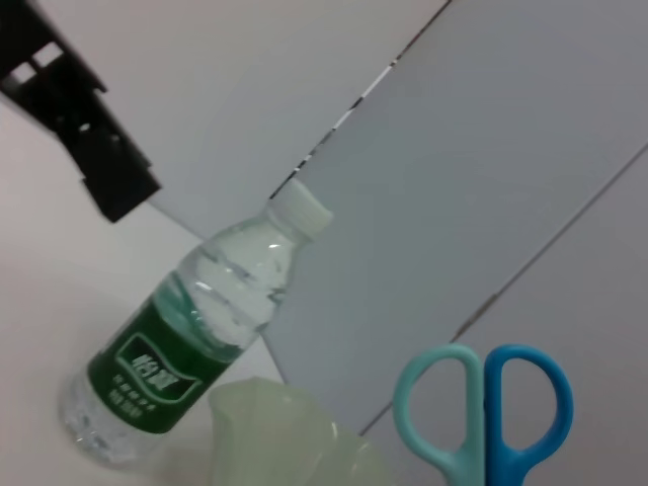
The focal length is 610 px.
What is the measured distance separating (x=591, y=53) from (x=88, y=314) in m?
0.504

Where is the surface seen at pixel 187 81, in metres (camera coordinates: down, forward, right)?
(-0.196, 0.741, -0.172)

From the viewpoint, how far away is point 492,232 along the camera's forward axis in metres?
0.554

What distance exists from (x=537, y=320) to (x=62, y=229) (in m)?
0.404

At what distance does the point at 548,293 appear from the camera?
1.594 ft

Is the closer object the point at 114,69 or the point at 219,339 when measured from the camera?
the point at 219,339

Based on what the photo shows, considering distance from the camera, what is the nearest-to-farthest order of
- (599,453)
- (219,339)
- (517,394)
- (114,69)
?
(219,339), (599,453), (517,394), (114,69)

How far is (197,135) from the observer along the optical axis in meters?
0.776

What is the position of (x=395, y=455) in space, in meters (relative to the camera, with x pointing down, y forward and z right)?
(0.171, 0.501, 0.052)

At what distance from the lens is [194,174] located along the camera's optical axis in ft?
2.619

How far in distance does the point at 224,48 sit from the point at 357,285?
1.093 ft

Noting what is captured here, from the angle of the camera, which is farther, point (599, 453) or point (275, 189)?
point (275, 189)

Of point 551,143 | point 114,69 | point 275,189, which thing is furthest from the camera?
point 275,189

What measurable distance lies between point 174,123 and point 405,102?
285 mm

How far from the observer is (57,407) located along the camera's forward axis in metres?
0.343

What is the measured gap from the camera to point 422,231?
0.614 meters

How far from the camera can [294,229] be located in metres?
0.318

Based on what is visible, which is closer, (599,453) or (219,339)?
(219,339)

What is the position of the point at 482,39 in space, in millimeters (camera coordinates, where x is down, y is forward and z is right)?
(-237, 715, 175)

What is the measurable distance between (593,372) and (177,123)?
0.552 meters

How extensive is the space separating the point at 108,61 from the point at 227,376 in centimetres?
39.5

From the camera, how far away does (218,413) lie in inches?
14.05

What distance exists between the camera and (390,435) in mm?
513
